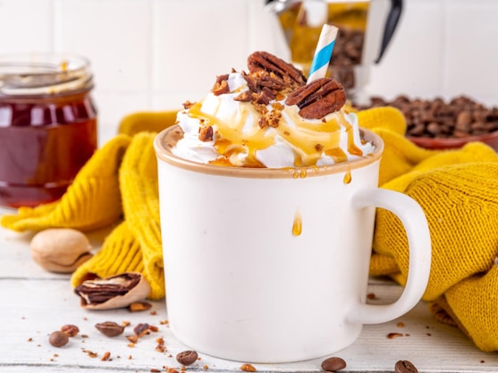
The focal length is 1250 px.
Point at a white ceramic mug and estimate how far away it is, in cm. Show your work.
Pixel: (278, 255)
Endpoints: (163, 247), (428, 260)
Size in pixels = √((428 - 163)² + (260 - 247)²) = 265 px
Physical size ≈ 11.0 cm
Depth = focal length · physical size / size in pixels = 1250 · 11.0 / 265 = 51.9 cm
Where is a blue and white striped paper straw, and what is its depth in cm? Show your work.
Pixel: (323, 52)
Endpoints: (310, 81), (331, 25)
Size in pixels = √((331 - 310)² + (81 - 25)²) = 60 px
Physical size ≈ 2.5 cm
Depth = focal length · physical size / size in pixels = 1250 · 2.5 / 60 = 52.1 cm
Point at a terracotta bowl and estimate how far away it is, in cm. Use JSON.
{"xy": [462, 141], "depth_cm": 72.2}
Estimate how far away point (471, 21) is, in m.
0.89
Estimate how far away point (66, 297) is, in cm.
59.4
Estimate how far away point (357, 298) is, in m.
0.54
